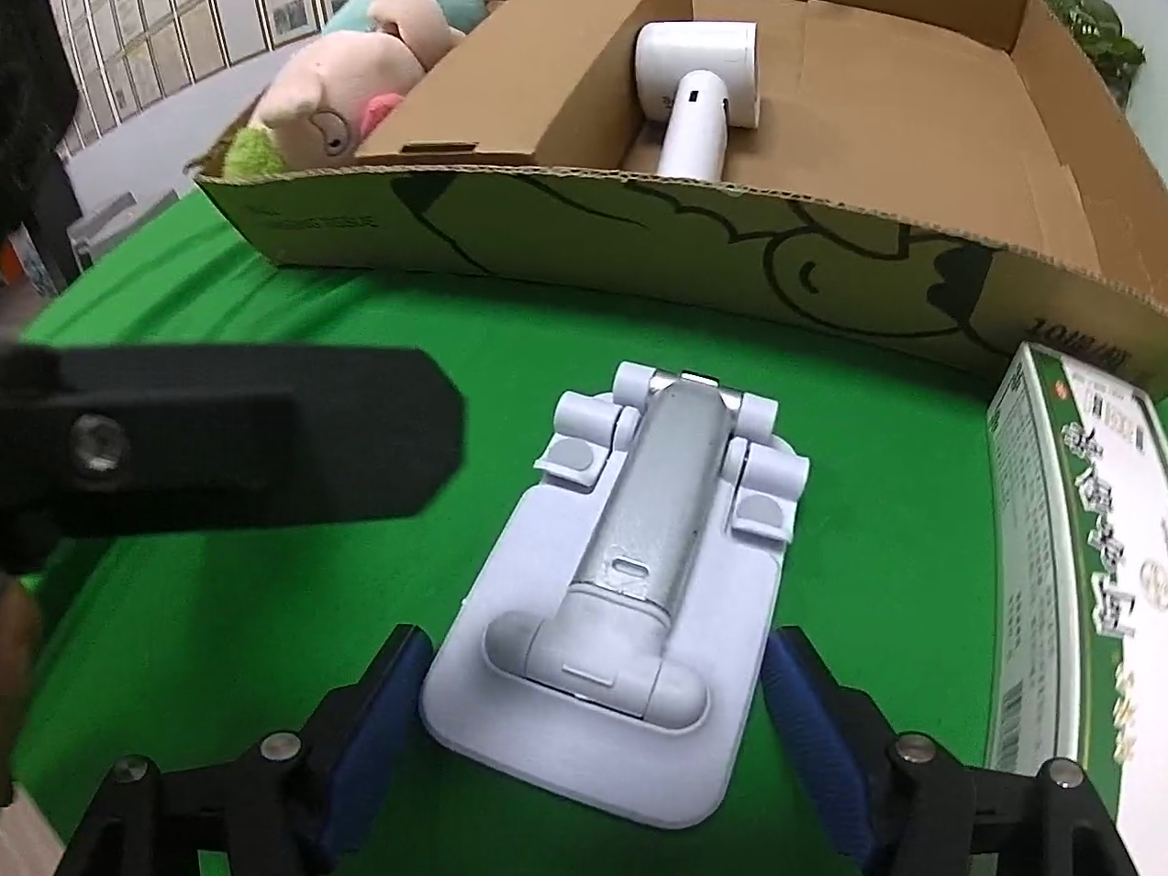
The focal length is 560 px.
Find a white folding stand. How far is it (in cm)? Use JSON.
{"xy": [598, 659], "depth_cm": 10.1}
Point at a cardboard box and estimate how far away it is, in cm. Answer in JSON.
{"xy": [939, 187], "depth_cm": 20.5}
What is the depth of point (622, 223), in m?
0.166
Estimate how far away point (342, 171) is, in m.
0.169
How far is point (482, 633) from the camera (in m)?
0.111
